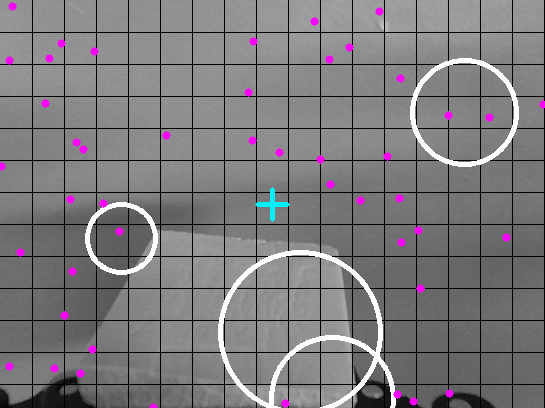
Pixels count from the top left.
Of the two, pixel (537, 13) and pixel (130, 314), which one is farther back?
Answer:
pixel (537, 13)
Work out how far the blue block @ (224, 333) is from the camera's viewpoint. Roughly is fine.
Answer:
12 centimetres
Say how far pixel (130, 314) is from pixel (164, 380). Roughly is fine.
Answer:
2 centimetres
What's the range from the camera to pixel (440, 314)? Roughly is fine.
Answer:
29 centimetres
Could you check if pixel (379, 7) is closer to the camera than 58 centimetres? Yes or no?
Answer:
yes
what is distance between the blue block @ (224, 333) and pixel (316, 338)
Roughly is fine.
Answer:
2 centimetres
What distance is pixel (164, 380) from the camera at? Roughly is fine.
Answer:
10 centimetres
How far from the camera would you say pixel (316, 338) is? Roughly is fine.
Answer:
12 centimetres
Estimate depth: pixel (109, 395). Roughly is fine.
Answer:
11 centimetres
